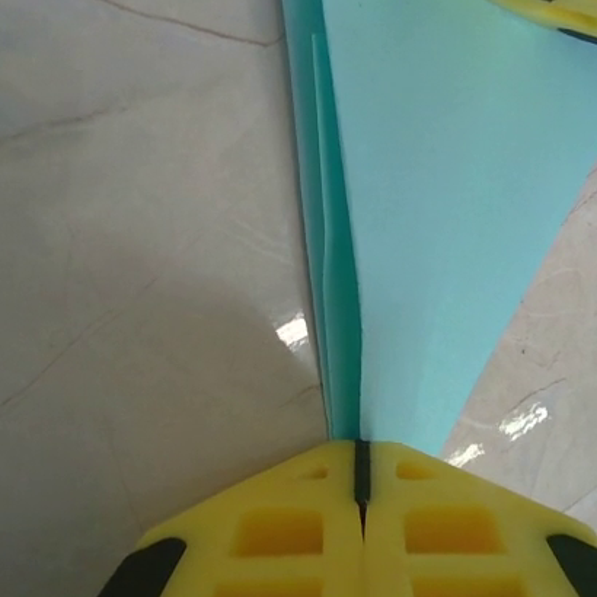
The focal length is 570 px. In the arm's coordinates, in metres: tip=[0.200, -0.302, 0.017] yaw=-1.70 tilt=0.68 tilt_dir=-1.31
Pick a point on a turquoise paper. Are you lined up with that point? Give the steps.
Turquoise paper: at (475, 114)
Spot straight below the gripper: (351, 465)
Error right in the picture ≈ 0.022 m
Error up in the picture ≈ 0.057 m
Picture right, in the arm's axes = (cos(yaw), sin(yaw)) = (cos(-1.70), sin(-1.70)) = (-0.129, -0.992)
Picture up, in the arm's axes = (-sin(yaw), cos(yaw)) = (0.992, -0.129)
Move = error right × picture right + error up × picture up = 0.022 × (-0.129, -0.992) + 0.057 × (0.992, -0.129) = (0.054, -0.029) m
Goal = tip + move = (0.200, -0.302) + (0.054, -0.029) = (0.254, -0.331) m
Length of the move = √(0.054² + (-0.029)²) = 0.061 m
Lined up (within 0.02 m)? 0.061 ≥ 0.02, so no
